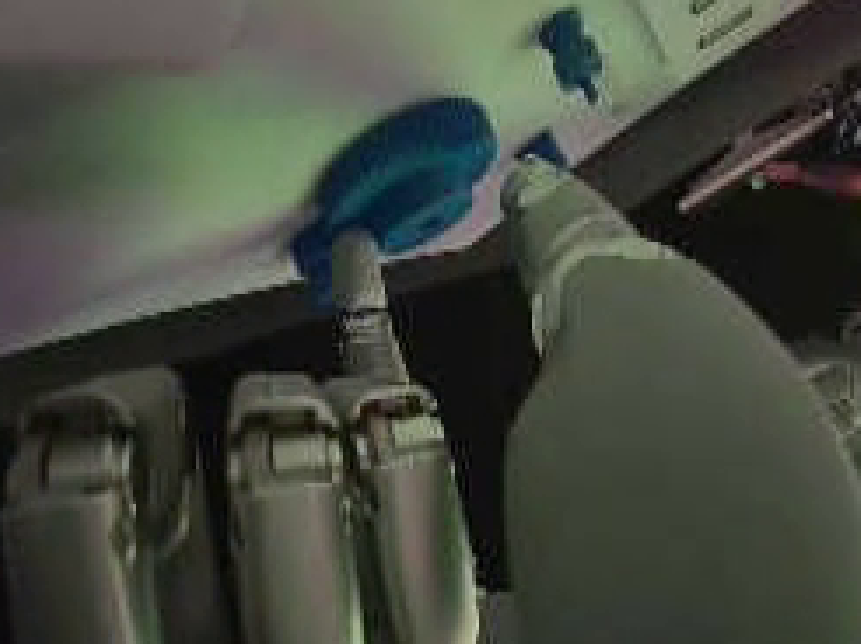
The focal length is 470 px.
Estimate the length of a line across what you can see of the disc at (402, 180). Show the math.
True span ≈ 7.8 cm
Opposite edges: (291, 243), (496, 129)
Apparent span = √((496 - 291)² + (243 - 129)²) = 235 px
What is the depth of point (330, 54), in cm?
8.9
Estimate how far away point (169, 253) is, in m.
0.12
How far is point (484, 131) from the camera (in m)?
0.14
